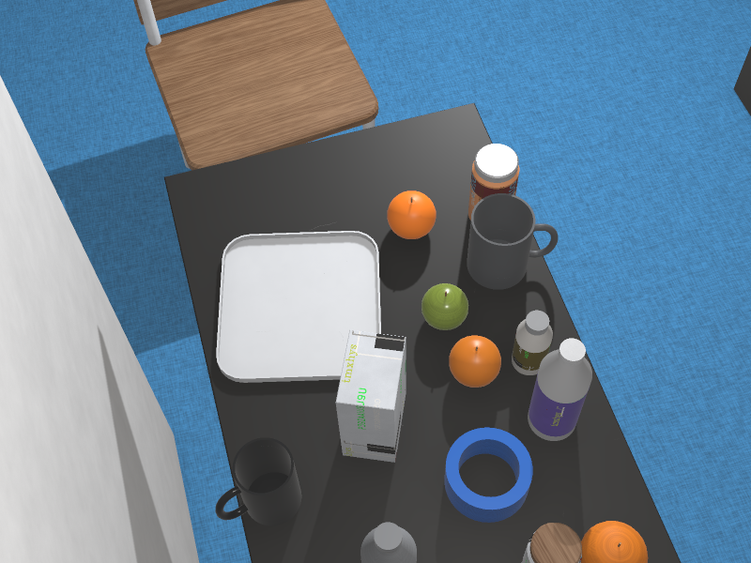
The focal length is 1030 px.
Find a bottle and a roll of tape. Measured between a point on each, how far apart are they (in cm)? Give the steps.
Bottle: at (531, 342), depth: about 132.6 cm
Roll of tape: at (500, 448), depth: about 131.2 cm
Gap in the image plane: about 14.1 cm
Depth gap = 132.6 - 131.2 = 1.4 cm
Straight-line distance = sqrt(gap in the image plane^2 + depth gap^2) = sqrt(14.1^2 + 1.4^2) = 14.2 cm
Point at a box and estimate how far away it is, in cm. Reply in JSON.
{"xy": [372, 395], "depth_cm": 120.5}
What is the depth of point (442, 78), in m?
2.91
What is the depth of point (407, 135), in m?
1.62
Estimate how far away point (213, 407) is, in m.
2.39
